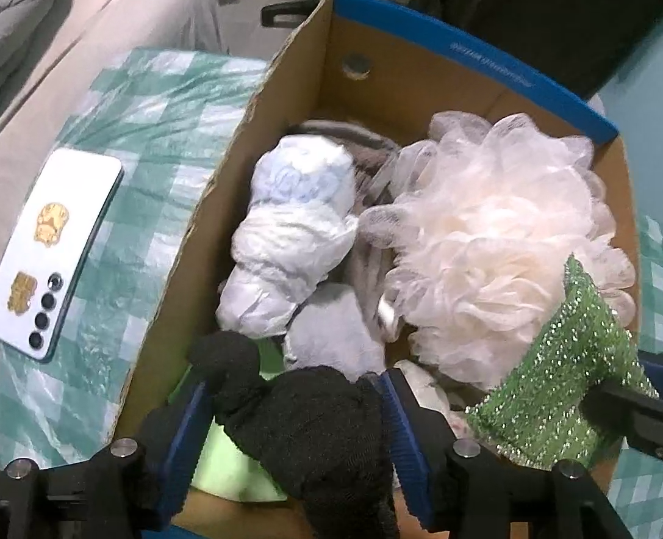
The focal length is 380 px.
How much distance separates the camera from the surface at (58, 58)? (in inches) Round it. The distance from the camera to the surface at (58, 58) is 22 inches.
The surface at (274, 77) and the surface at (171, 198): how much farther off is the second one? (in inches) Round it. The surface at (171, 198) is more remote from the camera than the surface at (274, 77) by 4 inches.
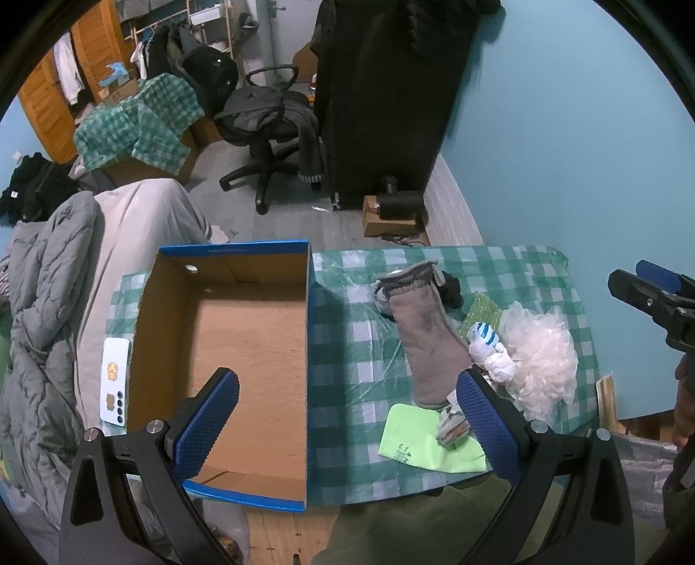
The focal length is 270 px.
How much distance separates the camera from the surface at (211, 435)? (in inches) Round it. The distance from the camera to the surface at (211, 435) is 3 inches.
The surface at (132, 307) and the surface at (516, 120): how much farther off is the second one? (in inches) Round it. The surface at (516, 120) is more remote from the camera than the surface at (132, 307) by 5 inches.
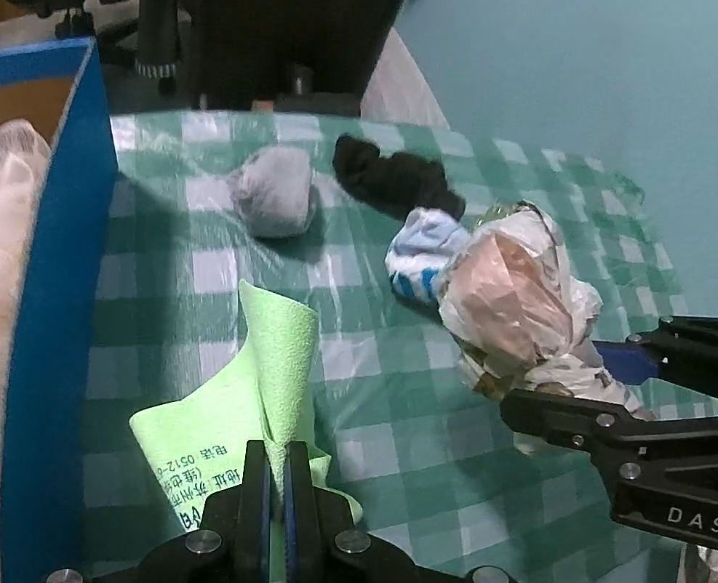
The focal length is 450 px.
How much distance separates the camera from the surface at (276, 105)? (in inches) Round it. The distance from the camera to the surface at (276, 105) is 42 inches.
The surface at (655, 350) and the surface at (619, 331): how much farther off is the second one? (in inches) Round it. The surface at (619, 331) is more remote from the camera than the surface at (655, 350) by 7 inches.
